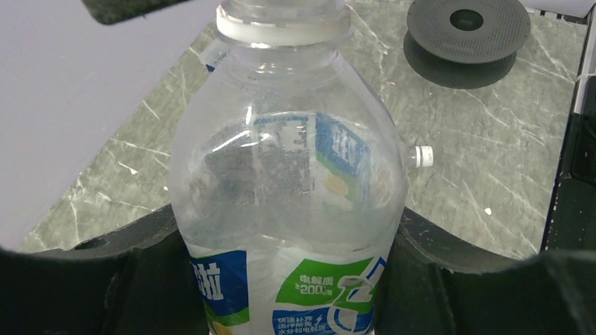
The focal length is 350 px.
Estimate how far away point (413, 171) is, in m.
0.541
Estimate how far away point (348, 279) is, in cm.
8.4
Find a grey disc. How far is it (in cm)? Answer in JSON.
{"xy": [469, 21], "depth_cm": 61.4}
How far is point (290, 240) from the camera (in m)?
0.079
